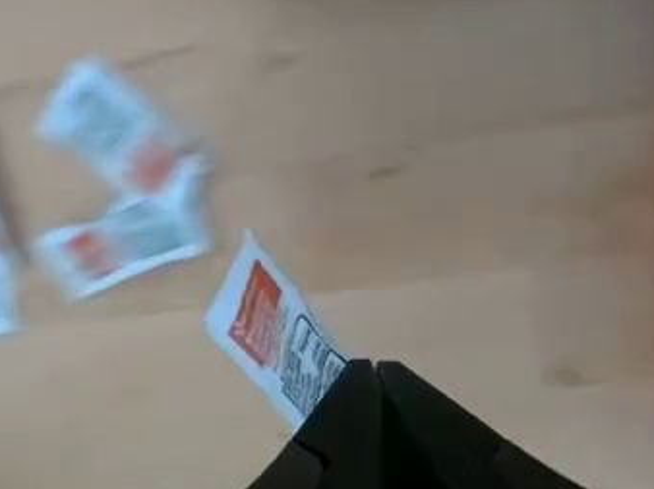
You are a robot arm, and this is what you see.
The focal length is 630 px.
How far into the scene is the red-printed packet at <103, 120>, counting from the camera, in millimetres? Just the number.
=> 227
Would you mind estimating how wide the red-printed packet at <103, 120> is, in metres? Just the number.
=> 0.033
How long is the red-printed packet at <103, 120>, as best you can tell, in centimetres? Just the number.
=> 6.0
